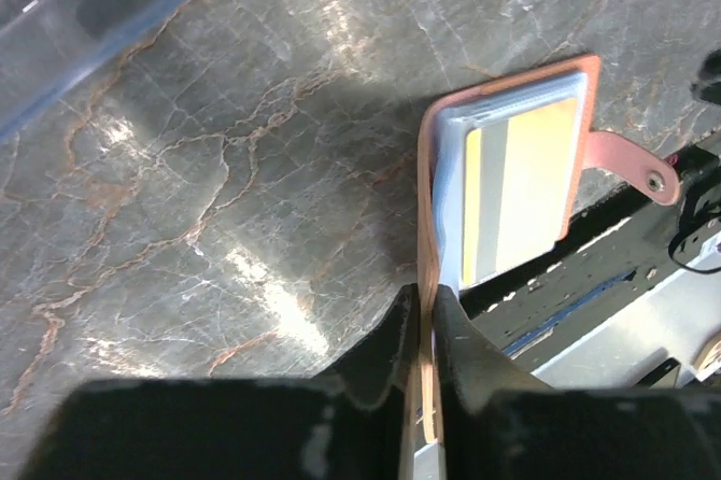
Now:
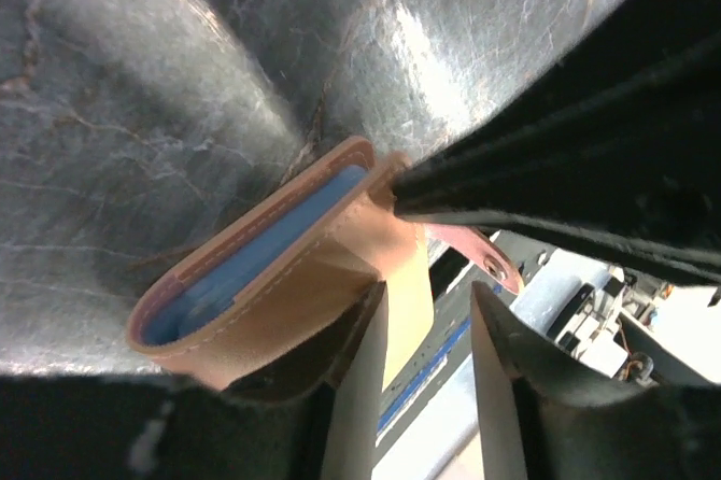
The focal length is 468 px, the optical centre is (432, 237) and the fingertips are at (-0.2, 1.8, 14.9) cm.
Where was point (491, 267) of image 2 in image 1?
[652, 179]
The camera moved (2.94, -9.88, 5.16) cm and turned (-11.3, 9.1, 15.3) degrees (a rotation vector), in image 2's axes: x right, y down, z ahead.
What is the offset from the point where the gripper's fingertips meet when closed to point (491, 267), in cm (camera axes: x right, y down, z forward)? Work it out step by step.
In image 1: (652, 179)
Lens distortion: small
With the camera's turn undone = (652, 179) rotated by (11.3, -9.1, -15.3) degrees = (542, 41)
Shift in y = 41 - 267 = -226 px
Pixels from centre = 41 - 237 = -196 px
Depth = (focal length × move down - pixels from centre × move ahead) / shift = (468 × (-9.88) - (-196) × 5.16) / (-226) = (-4623.84 - (-1011.36)) / (-226) = -3612.48 / (-226) = 16.0 cm
Right of the camera = (x - centre x) × depth / focal length = (491 - 432) × 16.0 / 468 = 2.0 cm
Down from the camera = (y - centre y) × depth / focal length = (267 - 237) × 16.0 / 468 = 1.0 cm
Offset = (right, down, depth) - fingertips = (2.0, 1.0, 16.0) - (-0.2, 1.8, 14.9) = (2.2, -0.8, 1.1) cm
Would closing now pinch that exact spot? maybe
